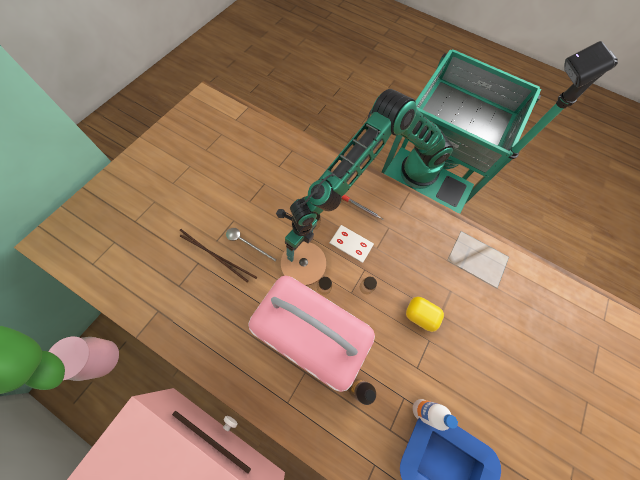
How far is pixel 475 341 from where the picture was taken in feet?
3.588

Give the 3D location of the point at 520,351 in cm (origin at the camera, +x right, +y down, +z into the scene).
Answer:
(74.4, 41.4, 108.9)

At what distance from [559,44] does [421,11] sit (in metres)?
1.400

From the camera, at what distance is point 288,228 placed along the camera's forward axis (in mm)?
1229

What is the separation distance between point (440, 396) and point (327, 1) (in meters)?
3.833

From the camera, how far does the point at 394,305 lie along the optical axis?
1.129 metres

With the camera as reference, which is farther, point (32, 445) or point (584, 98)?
point (584, 98)

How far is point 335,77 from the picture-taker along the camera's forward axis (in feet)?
9.018

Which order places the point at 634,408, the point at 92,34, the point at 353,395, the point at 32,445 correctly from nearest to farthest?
the point at 353,395 < the point at 634,408 < the point at 32,445 < the point at 92,34

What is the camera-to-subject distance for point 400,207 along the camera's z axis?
4.257 ft

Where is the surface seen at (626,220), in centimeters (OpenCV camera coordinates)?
(241.9, -15.4, 231.4)

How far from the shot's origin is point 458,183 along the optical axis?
1.415 m

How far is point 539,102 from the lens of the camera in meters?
2.770

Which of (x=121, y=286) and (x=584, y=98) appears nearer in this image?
(x=121, y=286)

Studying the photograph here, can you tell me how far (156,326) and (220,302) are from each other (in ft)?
0.762

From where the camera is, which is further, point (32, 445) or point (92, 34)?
point (92, 34)

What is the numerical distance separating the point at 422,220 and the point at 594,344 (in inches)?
30.85

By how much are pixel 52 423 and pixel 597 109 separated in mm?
4763

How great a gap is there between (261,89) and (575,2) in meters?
2.833

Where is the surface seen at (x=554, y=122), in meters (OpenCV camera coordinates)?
(2.144, -1.074, 2.681)

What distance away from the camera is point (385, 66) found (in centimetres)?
284.4

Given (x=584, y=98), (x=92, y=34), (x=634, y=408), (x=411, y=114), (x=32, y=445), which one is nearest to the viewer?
(x=411, y=114)

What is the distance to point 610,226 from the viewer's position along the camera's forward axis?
228.4 centimetres
